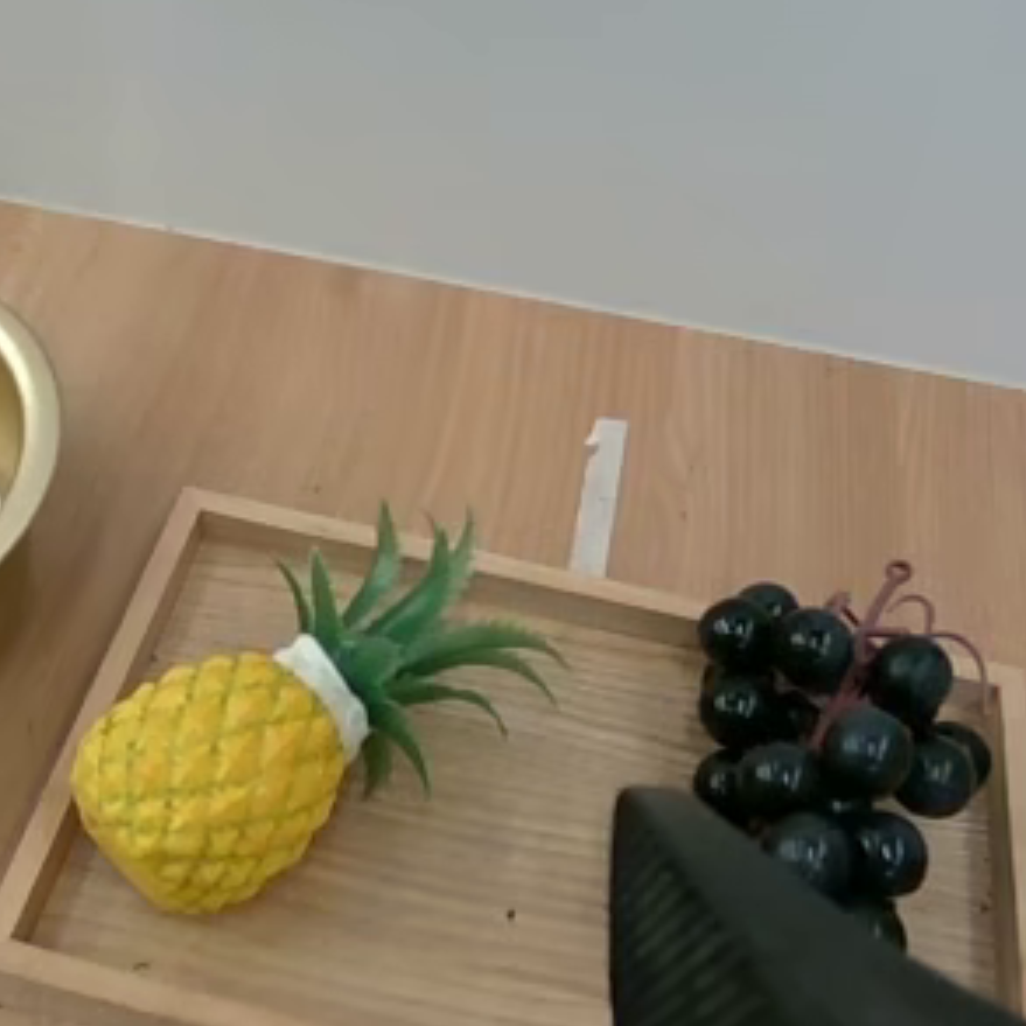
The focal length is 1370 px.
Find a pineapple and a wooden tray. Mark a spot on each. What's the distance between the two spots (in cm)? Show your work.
Pineapple: at (211, 779), depth ≈ 31.9 cm
Wooden tray: at (414, 975), depth ≈ 34.7 cm
Gap in the image plane ≈ 7.4 cm
Depth gap = 34.7 − 31.9 = 2.8 cm
Straight-line distance = √(gap in the image plane² + depth gap²) = √(7.4² + 2.8²) = 7.9 cm
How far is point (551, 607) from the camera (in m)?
0.418
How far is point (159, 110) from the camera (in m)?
0.511
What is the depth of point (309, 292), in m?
0.532
